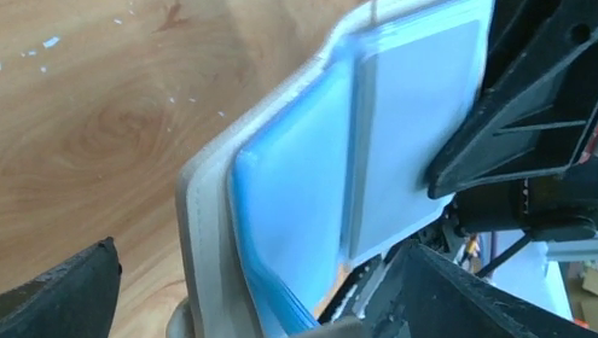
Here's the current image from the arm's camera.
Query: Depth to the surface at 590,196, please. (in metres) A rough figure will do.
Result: Roughly 0.43 metres.
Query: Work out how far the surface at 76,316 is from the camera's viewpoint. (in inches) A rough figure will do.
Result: 4 inches from the camera.
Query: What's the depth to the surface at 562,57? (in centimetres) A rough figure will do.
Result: About 20 centimetres from the camera.
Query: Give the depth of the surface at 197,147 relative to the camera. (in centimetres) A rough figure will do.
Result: The depth is 27 centimetres.
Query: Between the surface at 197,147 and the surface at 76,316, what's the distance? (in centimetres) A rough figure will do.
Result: Just about 17 centimetres.
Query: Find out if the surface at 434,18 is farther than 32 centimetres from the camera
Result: no
